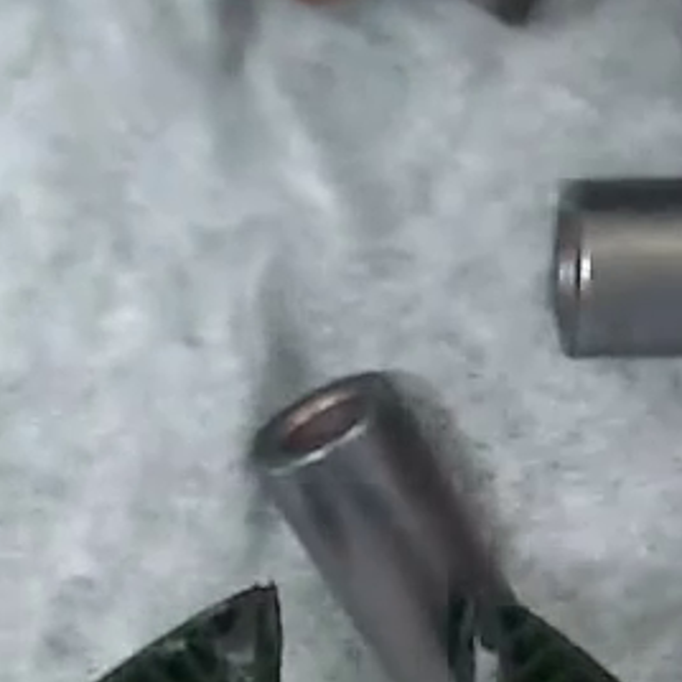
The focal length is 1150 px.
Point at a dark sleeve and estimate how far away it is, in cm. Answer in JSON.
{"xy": [352, 507], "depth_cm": 13.2}
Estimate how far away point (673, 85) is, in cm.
12.8
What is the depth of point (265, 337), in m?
0.141
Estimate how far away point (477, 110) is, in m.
0.128
